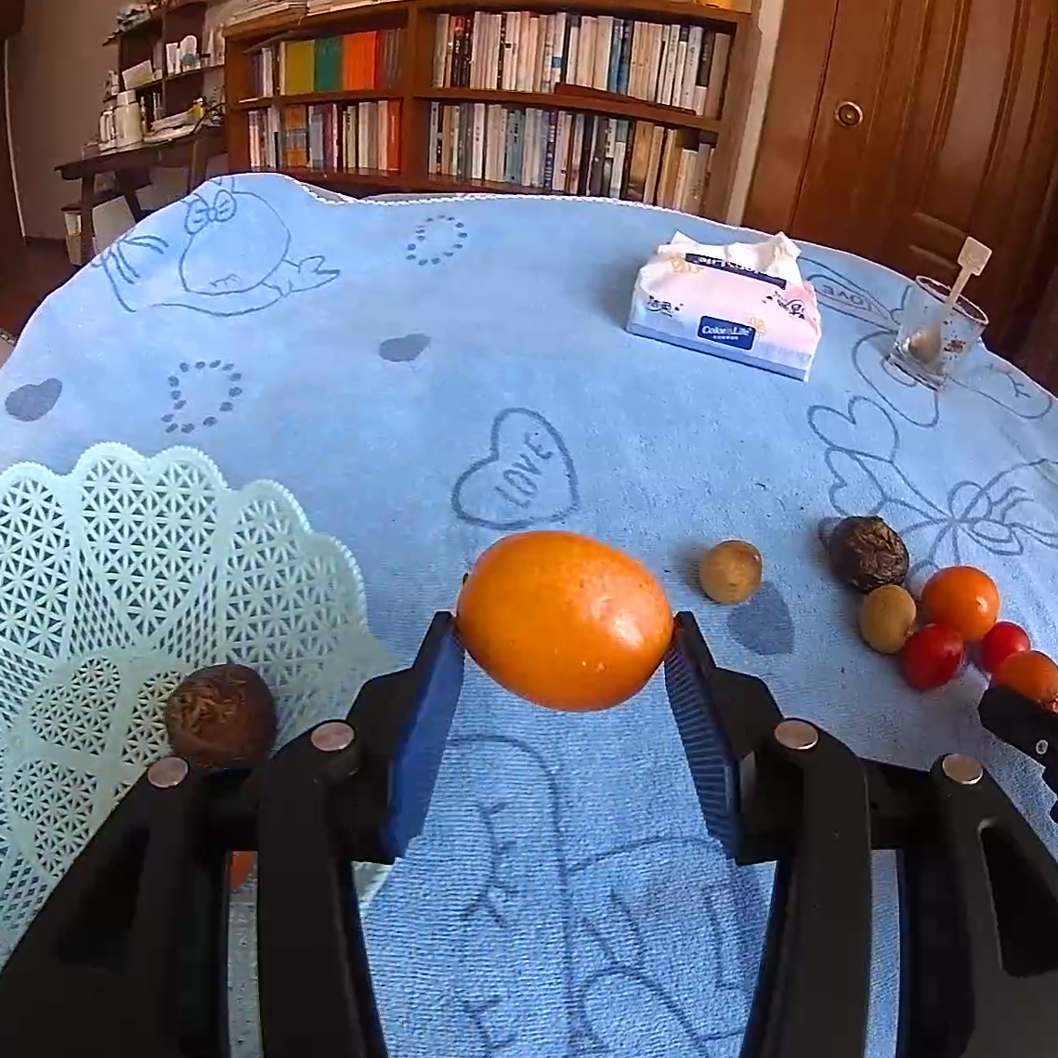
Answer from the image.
The oval orange fruit at (563, 616) is approximately 0.042 m in width.
The oval orange fruit at (563, 616) sits 0.102 m from the camera.
The distance of the tissue pack at (738, 302) from the oval orange fruit at (563, 616) is about 0.302 m.
The bookshelf at (413, 92) and the tissue pack at (738, 302) differ in depth, and the closer of them is the tissue pack.
The vector from the dark wrinkled fruit at (217, 712) to the bookshelf at (413, 92) has a length of 1.556 m.
